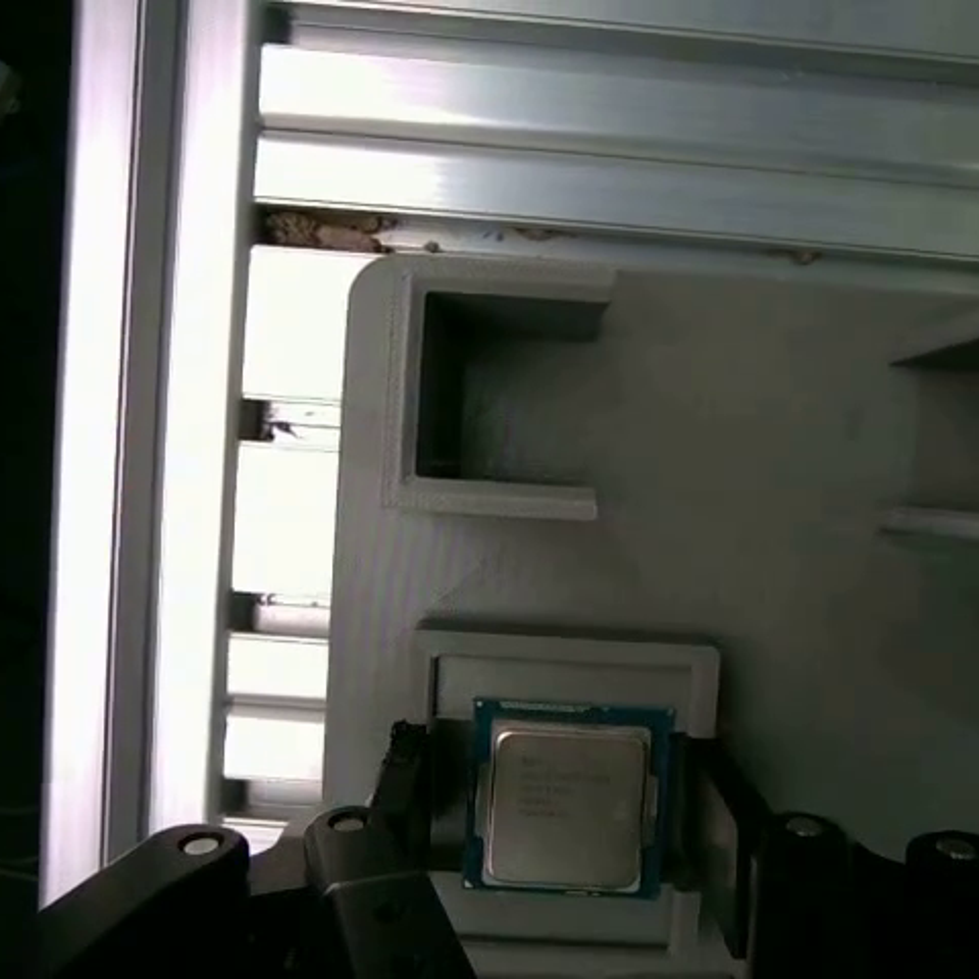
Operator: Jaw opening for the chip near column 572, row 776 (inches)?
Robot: 1.4 in
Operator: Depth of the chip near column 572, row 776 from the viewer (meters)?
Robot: 0.150 m
